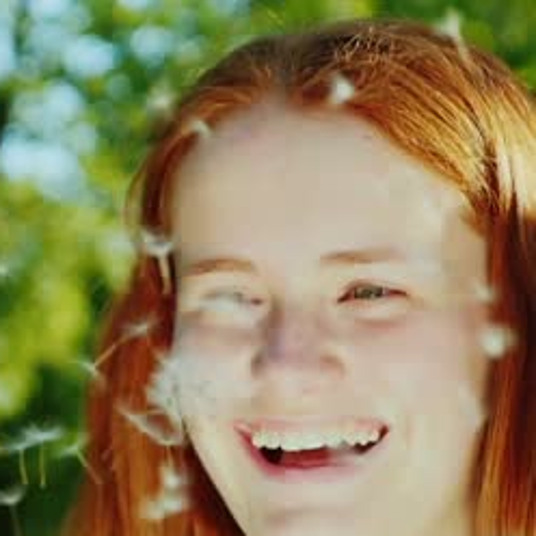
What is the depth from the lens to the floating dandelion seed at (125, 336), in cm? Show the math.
Opposite edges: (91, 365), (155, 320)
Real size parallel to the image plane ≈ 7.1 cm
Size in pixels = √((155 - 91)² + (365 - 320)²) = 78 px
Focal length ≈ 2160 px
Distance from the camera = focal length × real size / size in pixels = 2160 × 7.1 / 78 = 196.6 cm
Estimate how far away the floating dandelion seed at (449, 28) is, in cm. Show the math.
Opposite edges: (455, 9), (455, 42)
Real size parallel to the image plane ≈ 3.8 cm
Size in pixels = 42 - 9 = 33 px
Distance from the camera = focal length × real size / size in pixels = 2160 × 3.8 / 33 = 248.7 cm
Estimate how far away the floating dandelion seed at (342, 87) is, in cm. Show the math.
Opposite edges: (338, 71), (338, 106)
Real size parallel to the image plane ≈ 2.8 cm
Size in pixels = 106 - 71 = 35 px
Distance from the camera = focal length × real size / size in pixels = 2160 × 2.8 / 35 = 172.8 cm
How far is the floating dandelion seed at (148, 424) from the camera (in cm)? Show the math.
Opposite edges: (122, 405), (182, 445)
Real size parallel to the image plane ≈ 6.4 cm
Size in pixels = √((182 - 122)² + (445 - 405)²) = 72 px
Distance from the camera = focal length × real size / size in pixels = 2160 × 6.4 / 72 = 192.0 cm
